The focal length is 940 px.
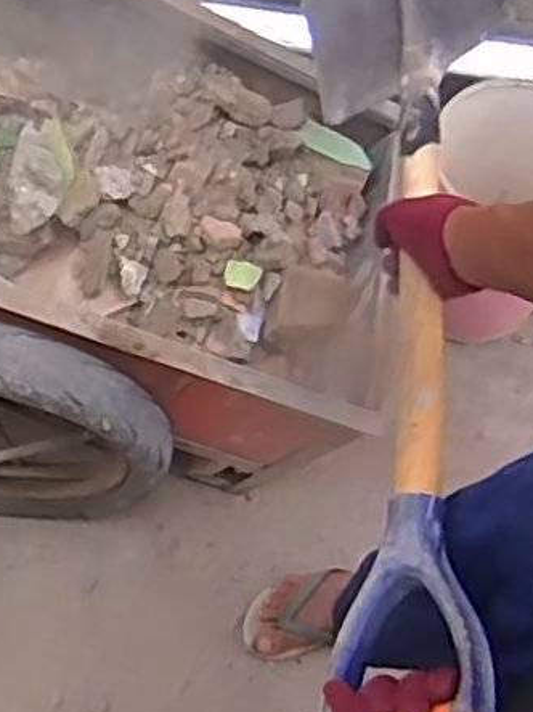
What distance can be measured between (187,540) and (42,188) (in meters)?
0.594

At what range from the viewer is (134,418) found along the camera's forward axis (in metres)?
1.128

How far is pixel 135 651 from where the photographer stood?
1.399 meters

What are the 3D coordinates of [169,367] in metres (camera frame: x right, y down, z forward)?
(-0.113, 0.013, 1.093)

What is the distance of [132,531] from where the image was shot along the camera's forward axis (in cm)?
146.7

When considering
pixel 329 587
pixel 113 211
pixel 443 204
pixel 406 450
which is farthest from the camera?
pixel 329 587

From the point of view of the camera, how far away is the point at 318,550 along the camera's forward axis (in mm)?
1490

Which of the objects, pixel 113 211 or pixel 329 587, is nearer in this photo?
pixel 113 211

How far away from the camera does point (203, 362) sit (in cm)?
109.9

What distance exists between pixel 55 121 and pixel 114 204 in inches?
5.36

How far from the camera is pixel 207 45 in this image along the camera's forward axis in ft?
4.389

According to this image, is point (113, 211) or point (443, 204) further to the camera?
point (113, 211)

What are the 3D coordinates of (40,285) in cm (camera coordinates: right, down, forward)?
(-31.0, -9.7, 128.2)

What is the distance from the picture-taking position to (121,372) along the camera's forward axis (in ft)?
3.755

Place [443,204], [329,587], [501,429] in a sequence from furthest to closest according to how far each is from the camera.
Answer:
[501,429], [329,587], [443,204]

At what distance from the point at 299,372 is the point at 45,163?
45.6cm

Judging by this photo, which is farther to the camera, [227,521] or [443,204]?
[227,521]

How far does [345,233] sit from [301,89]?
223mm

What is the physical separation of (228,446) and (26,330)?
40.2cm

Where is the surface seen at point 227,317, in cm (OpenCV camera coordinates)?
(-5.5, -5.3, 130.4)

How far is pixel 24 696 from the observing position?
1.380m

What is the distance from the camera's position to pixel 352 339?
1349 mm

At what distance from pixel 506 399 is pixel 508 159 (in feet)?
1.333
